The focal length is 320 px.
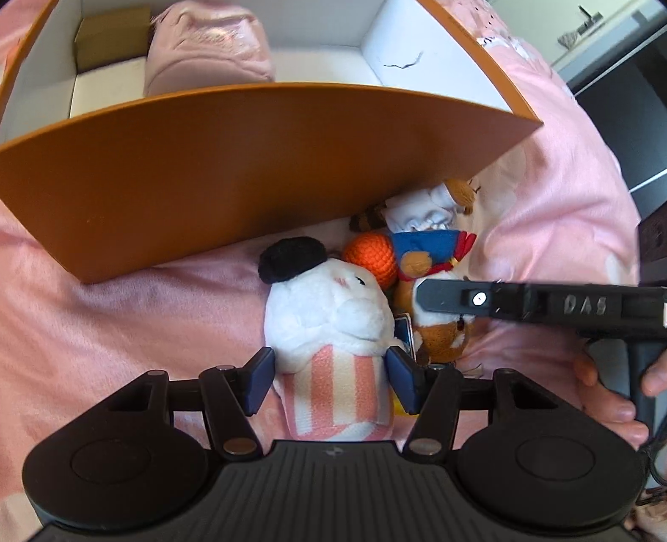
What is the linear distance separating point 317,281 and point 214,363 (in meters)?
0.069

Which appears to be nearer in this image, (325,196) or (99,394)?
(99,394)

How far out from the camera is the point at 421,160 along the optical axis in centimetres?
17.5

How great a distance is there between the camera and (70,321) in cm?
12.0

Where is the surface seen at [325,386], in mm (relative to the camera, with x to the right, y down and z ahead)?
(-4, 51, 132)

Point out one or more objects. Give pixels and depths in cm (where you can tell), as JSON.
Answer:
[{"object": "small brown carton", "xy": [112, 36]}, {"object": "orange crochet ball", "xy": [370, 258], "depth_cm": 19.3}, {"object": "pink pouch", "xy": [205, 46], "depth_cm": 15.1}, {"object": "orange box", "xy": [247, 164], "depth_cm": 11.6}]

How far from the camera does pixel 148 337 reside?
0.141 metres

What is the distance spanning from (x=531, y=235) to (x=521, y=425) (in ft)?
0.846

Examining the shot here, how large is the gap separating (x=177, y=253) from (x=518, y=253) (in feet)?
0.887

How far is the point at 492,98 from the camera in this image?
200 mm

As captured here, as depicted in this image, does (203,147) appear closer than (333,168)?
Yes

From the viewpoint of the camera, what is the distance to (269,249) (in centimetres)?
16.8

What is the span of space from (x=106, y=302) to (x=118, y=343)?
0.024m

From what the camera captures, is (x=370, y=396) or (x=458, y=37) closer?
(x=370, y=396)

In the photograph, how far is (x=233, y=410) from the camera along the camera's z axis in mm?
73

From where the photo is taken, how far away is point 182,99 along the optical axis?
0.071 meters

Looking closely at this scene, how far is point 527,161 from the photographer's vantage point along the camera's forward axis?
251 mm

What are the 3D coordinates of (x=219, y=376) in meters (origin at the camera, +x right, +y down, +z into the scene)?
(-0.037, 0.034, 0.093)
